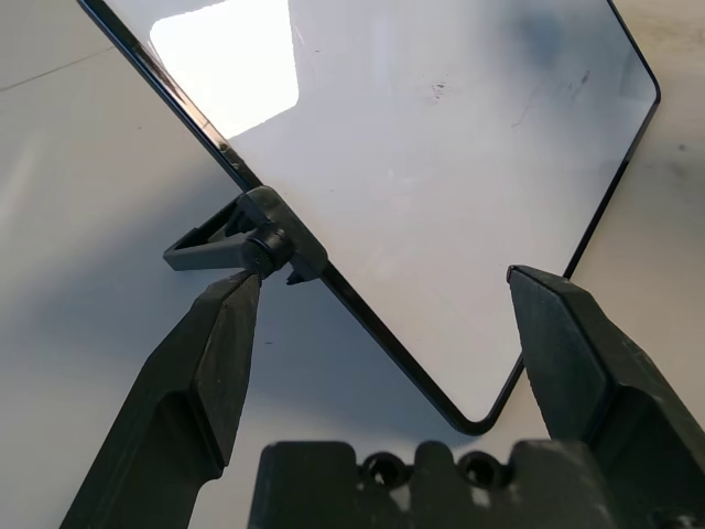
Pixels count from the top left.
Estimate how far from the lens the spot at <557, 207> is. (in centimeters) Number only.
10.5
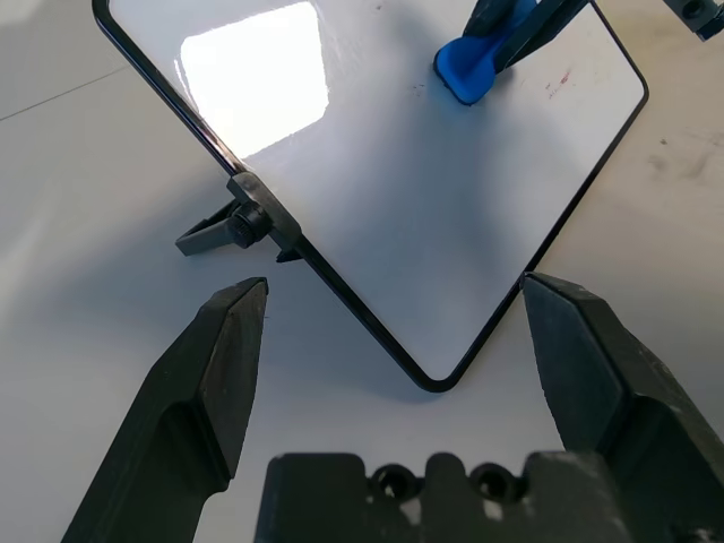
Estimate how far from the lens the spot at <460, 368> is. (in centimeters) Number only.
9.4
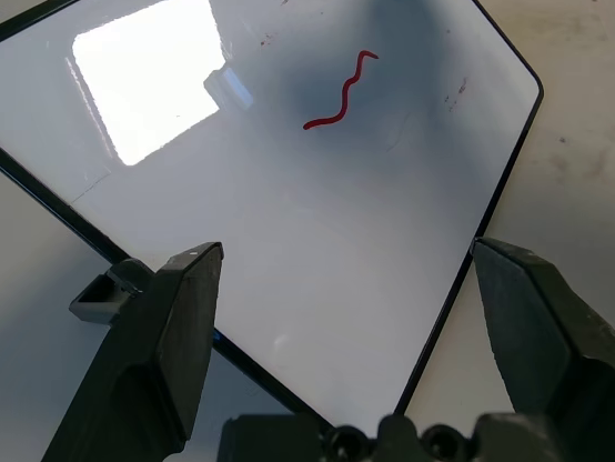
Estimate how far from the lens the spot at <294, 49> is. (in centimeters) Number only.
10.2
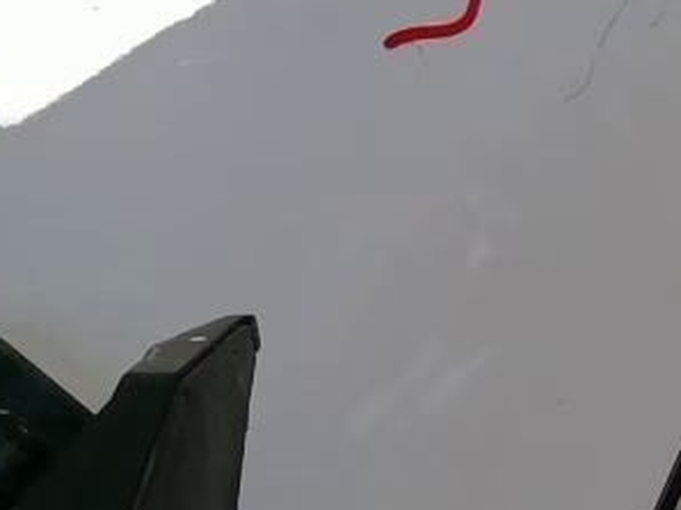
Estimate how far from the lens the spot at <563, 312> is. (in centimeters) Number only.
9.1
